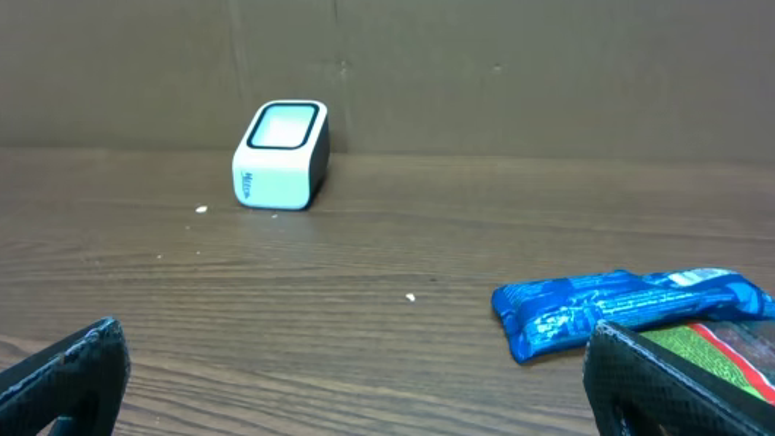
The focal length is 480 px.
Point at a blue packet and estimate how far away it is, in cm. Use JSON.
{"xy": [550, 311], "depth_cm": 31.9}
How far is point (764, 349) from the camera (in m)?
0.28
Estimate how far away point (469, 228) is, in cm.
46.7
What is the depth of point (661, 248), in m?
0.41
